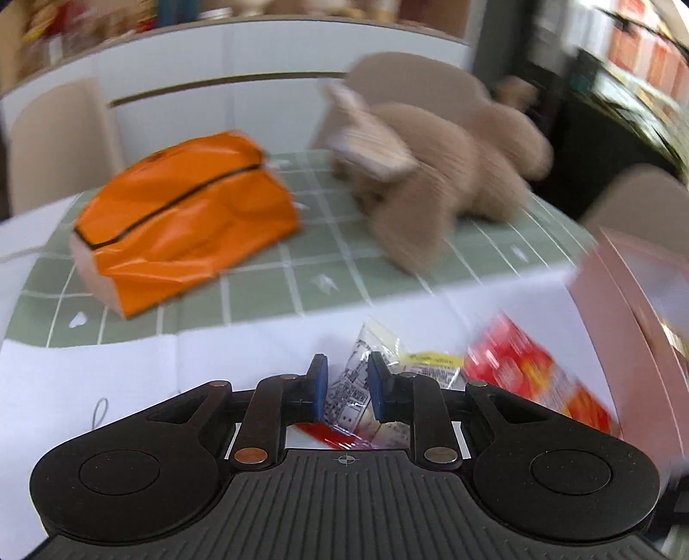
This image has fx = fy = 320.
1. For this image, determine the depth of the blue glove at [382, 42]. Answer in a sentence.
No blue glove in view, so I can't say.
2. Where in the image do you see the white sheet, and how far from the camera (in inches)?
[129, 371], 6.2 inches
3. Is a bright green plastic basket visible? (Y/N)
N.
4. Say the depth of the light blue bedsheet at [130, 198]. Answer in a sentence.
I don't see a light blue bedsheet.
